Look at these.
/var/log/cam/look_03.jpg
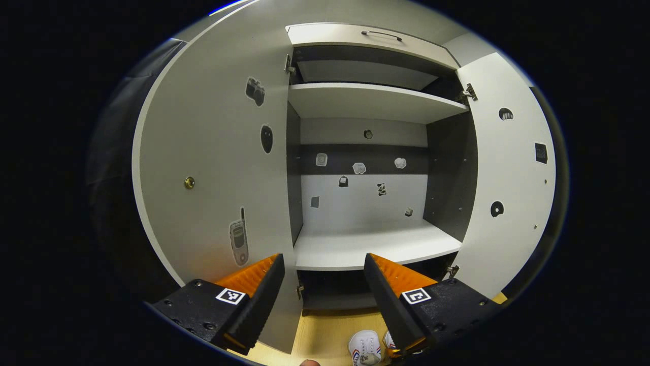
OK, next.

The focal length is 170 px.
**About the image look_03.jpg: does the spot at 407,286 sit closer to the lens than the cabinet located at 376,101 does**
yep

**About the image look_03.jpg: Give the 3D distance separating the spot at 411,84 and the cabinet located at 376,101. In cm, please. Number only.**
29.0

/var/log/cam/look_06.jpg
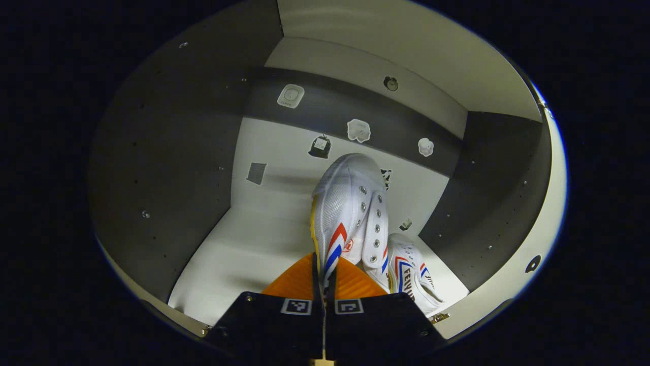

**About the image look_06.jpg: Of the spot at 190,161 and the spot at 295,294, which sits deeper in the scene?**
spot at 190,161

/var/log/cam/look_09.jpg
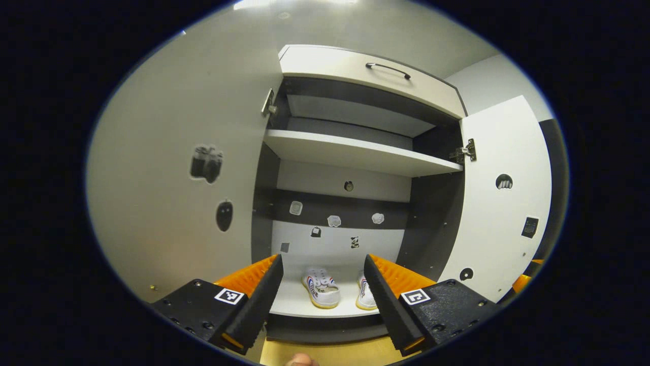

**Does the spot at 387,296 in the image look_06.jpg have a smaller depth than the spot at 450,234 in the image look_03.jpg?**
yep

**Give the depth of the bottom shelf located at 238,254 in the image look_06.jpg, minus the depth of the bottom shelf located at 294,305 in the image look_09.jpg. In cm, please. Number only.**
-10.0

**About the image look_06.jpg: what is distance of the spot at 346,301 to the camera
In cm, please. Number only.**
6.3

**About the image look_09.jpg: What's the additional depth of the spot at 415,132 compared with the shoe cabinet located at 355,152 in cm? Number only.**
15.9

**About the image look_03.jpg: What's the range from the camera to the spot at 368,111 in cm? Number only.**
42.0

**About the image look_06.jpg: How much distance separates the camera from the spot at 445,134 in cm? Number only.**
27.3

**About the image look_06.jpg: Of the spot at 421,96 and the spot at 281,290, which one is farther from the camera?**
spot at 421,96

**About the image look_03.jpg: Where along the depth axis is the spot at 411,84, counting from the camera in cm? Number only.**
43.5

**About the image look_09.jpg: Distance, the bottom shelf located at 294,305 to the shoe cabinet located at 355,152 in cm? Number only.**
43.5

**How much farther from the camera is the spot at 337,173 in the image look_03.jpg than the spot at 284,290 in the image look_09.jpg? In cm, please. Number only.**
17.5

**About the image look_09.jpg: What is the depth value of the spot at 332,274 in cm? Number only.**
49.1

